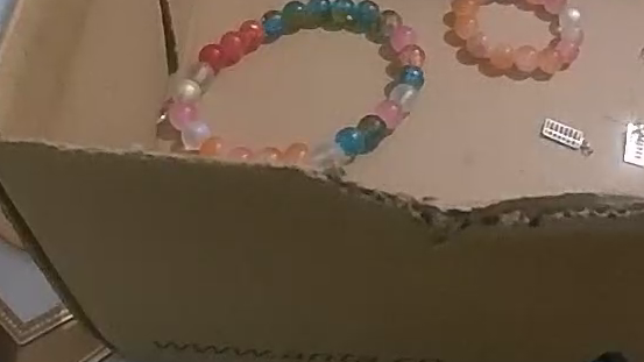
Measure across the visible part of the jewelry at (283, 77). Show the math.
Real span ≈ 8.0 cm
Edges: (192, 67), (416, 93)
Span in the image = √((416 − 192)² + (93 − 67)²) = 226 px
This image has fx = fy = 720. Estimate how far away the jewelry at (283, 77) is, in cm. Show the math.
Depth = focal length × real span ÷ span in the image = 720 × 8.0 ÷ 226 = 25.5 cm
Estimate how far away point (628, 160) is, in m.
0.239
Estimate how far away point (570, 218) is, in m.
0.107
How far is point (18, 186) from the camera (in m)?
0.119
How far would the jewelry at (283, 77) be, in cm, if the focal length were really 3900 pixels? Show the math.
Depth = focal length × real span ÷ span in the image = 3900 × 8.0 ÷ 226 = 138.1 cm
